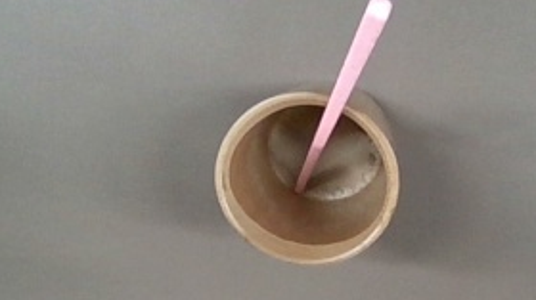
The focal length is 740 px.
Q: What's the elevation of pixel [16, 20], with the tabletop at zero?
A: 0.0 centimeters
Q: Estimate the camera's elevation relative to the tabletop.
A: 45.7 centimeters
